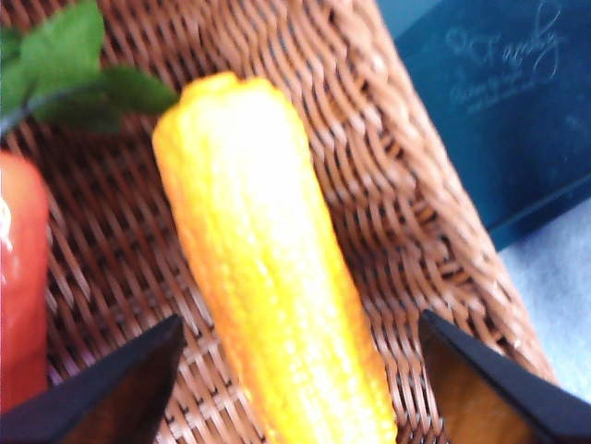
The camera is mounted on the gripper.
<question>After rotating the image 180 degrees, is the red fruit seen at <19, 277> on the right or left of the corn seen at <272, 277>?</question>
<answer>Right</answer>
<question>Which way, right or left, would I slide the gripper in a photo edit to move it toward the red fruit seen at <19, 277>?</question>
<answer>Left</answer>
